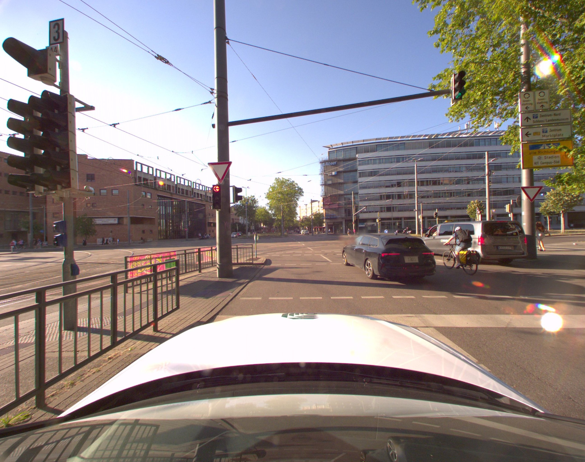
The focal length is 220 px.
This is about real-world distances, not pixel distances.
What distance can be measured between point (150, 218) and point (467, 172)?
278 ft

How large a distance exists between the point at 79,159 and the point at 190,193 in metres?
81.1

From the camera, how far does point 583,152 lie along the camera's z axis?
897cm

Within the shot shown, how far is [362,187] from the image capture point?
60.1 m

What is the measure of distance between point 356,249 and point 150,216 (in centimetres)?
6520

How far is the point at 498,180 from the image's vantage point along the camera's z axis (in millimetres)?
56982

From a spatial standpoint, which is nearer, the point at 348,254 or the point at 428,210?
the point at 348,254

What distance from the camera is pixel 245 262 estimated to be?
33.0 feet

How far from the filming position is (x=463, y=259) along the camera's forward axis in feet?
24.0

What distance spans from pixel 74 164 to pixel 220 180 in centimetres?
443

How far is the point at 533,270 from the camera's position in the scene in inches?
305

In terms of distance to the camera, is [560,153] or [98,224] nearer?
[560,153]

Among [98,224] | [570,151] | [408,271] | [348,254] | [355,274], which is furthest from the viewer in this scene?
[98,224]

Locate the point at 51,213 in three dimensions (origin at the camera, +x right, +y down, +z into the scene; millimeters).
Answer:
(-56751, -3660, 50701)

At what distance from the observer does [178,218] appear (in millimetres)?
66005

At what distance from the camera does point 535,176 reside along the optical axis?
187 ft

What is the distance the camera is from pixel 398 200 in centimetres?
5829

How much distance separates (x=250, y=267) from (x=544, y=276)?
10.1 meters

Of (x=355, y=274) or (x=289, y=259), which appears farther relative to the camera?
(x=289, y=259)

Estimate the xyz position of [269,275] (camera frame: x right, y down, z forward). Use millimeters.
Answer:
(-966, 1584, 7699)

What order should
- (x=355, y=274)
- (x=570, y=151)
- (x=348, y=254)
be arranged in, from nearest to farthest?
(x=355, y=274), (x=348, y=254), (x=570, y=151)

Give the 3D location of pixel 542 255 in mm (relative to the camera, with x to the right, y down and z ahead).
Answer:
(12253, 1254, 10902)

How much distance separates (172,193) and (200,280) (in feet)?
238
